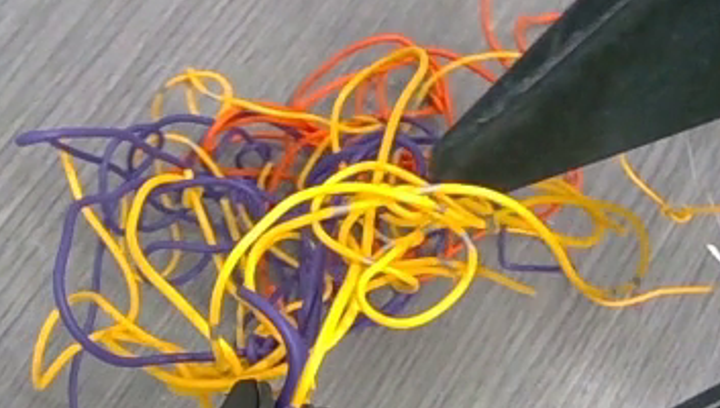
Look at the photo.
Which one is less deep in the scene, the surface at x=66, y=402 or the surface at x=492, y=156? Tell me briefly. The surface at x=492, y=156, I think.
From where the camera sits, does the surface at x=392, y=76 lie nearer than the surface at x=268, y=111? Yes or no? no
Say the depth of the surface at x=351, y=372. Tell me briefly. Looks like 25.7 cm.
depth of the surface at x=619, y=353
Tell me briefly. 28.1 cm from the camera.
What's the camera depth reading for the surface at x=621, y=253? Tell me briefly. 29.2 cm, roughly.
